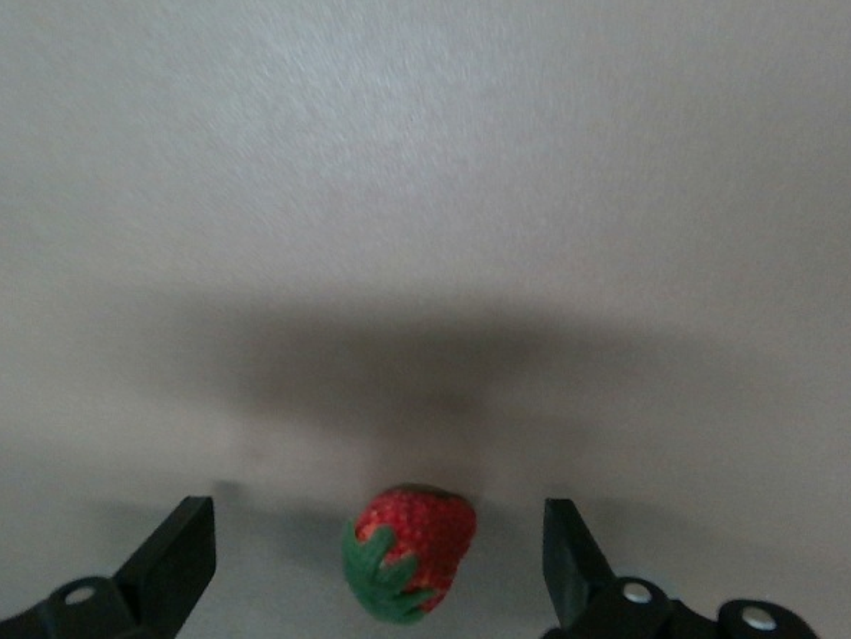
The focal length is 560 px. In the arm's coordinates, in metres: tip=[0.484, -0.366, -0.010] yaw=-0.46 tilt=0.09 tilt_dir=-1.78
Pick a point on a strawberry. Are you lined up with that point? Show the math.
Strawberry: at (406, 546)
Going straight down, the gripper lands at: (380, 510)
Offset right in the image ≈ 0.008 m
Offset up in the image ≈ 0.005 m (measured in the arm's xy plane; from this camera angle, the point appears below the landing spot)
Image right, in the arm's axes = (cos(yaw), sin(yaw)) = (cos(-0.46), sin(-0.46)) = (0.896, -0.444)
Image up, in the arm's axes = (-sin(yaw), cos(yaw)) = (0.444, 0.896)
Move = offset right * image right + offset up * image up = 0.008 * (0.896, -0.444) + 0.005 * (0.444, 0.896) = (0.009, 0.001) m
Target = tip + move = (0.484, -0.366) + (0.009, 0.001) = (0.493, -0.365) m
Distance to move = sqrt(0.009^2 + 0.001^2) = 0.009 m
Lined up (within 0.02 m)? 0.009 < 0.02, so yes
